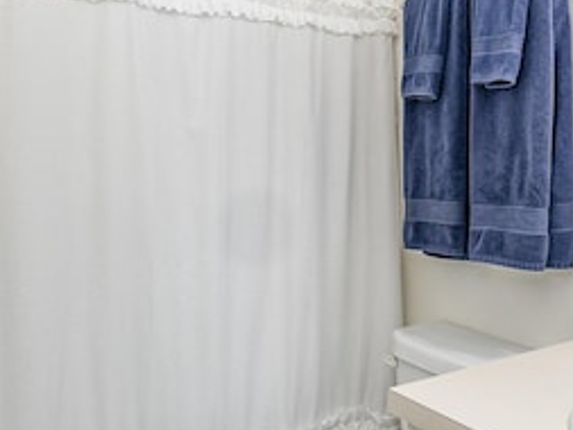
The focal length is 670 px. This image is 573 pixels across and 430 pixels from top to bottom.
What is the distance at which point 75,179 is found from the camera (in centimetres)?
170

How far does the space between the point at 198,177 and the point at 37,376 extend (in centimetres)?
57

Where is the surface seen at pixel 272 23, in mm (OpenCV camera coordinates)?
(-28, -525, 1841)

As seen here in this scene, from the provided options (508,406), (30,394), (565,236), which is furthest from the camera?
(30,394)

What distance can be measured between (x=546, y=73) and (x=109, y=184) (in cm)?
106

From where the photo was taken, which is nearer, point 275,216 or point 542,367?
point 542,367

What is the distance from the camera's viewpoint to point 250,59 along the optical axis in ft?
6.01

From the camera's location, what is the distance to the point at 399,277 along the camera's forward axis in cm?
204

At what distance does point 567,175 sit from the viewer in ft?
4.43

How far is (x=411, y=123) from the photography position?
1.76m

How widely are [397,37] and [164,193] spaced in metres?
0.85

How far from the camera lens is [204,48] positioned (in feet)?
5.86

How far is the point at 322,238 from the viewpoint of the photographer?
1.95 meters

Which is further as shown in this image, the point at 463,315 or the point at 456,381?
the point at 463,315

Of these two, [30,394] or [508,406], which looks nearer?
[508,406]

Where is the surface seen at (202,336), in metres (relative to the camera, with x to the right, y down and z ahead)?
(-0.20, 0.31, 1.84)

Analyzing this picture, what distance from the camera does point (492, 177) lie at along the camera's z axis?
1440mm

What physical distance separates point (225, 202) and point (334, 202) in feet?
1.03

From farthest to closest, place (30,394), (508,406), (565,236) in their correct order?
(30,394) → (565,236) → (508,406)

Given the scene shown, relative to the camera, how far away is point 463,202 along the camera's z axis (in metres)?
1.60

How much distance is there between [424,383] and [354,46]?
1134 millimetres

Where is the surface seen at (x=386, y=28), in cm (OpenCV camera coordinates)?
(31, -57, 199)

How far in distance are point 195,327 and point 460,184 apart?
771 millimetres
